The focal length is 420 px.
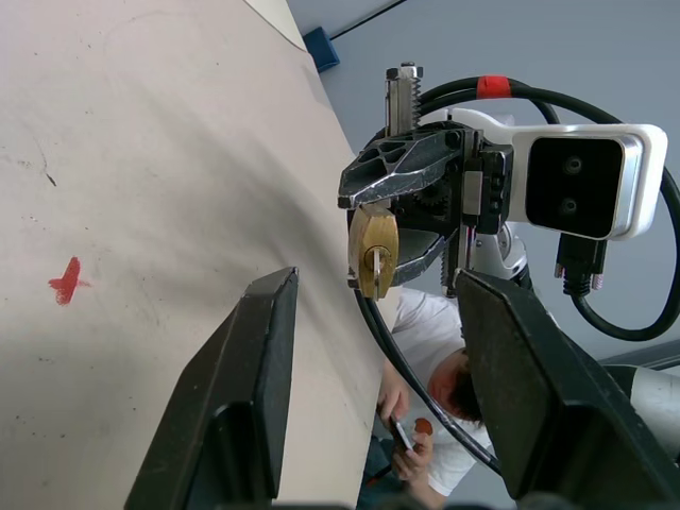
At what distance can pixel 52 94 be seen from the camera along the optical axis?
14.9cm

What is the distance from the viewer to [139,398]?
0.130 m

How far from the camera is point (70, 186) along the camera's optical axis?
0.140 metres

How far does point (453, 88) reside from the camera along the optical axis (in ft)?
0.652

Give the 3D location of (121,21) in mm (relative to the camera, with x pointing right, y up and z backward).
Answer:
(-111, 118, -209)

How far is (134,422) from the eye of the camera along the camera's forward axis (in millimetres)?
125

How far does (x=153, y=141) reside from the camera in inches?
7.63

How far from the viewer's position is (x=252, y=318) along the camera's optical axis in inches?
2.99

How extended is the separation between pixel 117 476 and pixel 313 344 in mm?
157

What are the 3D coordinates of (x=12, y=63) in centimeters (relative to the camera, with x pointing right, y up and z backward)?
(-11.0, 6.4, -13.9)

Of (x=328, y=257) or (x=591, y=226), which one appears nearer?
(x=591, y=226)

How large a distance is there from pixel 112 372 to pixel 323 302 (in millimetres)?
189

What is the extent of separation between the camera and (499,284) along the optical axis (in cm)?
8.6

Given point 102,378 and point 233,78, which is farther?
point 233,78

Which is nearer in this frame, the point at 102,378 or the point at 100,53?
the point at 102,378

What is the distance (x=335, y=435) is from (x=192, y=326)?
120 millimetres

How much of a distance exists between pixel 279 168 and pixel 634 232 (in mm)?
245
